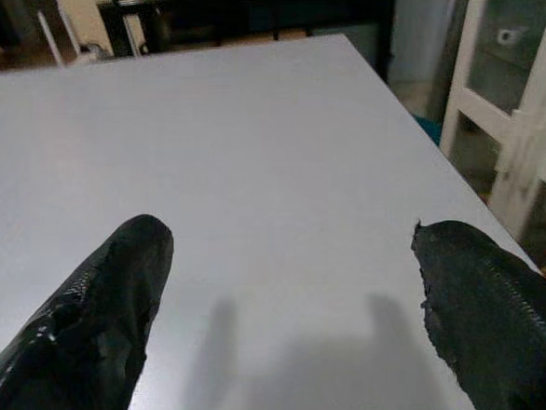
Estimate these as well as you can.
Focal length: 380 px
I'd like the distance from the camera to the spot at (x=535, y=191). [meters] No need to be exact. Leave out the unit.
0.74
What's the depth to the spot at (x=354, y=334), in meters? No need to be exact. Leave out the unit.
0.18
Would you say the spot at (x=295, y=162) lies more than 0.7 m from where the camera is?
No
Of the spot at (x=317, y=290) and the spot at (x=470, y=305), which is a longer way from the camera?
spot at (x=317, y=290)
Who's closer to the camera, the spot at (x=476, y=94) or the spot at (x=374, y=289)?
spot at (x=374, y=289)
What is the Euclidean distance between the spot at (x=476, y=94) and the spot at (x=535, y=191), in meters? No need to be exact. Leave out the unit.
0.27
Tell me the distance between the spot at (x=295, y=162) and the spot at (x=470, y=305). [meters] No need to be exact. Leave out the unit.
0.25
